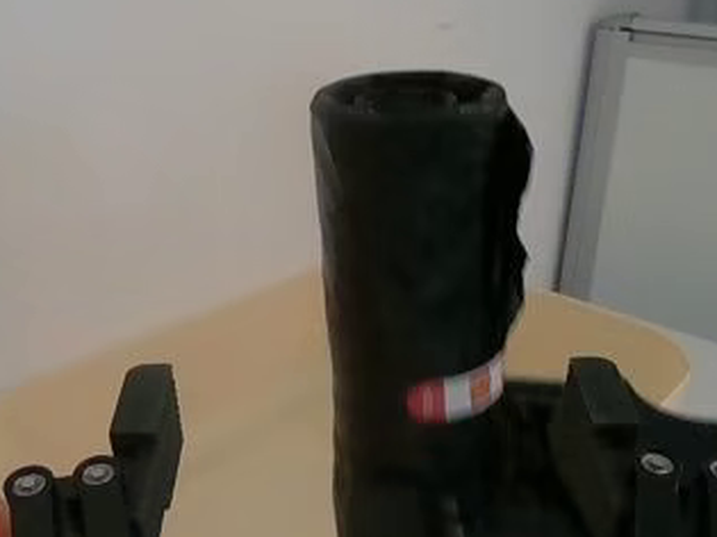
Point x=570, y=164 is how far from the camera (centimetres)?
Point x=570, y=164 sits about 91.7 centimetres away.
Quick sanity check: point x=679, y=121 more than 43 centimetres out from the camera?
yes
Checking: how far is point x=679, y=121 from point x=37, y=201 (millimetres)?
Looks like 636 millimetres.
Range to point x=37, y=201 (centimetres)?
44.2 centimetres or so.
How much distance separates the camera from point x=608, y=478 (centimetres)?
Close to 15.1 centimetres.
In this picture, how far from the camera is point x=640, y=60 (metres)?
I'd estimate 0.868 metres.
